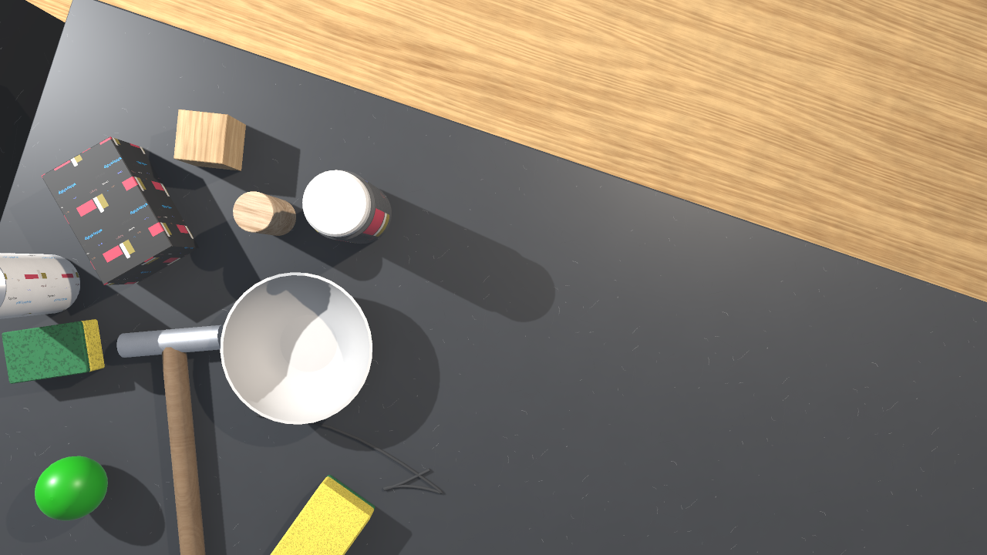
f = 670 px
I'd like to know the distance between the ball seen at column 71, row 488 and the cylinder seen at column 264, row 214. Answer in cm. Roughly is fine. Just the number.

35

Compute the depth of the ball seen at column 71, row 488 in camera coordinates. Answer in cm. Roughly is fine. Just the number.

69

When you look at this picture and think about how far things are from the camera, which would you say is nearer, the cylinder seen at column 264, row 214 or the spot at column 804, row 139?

cylinder seen at column 264, row 214

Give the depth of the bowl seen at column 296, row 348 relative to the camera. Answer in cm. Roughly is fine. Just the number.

75

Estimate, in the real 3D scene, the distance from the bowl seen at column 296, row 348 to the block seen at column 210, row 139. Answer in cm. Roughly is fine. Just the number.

24

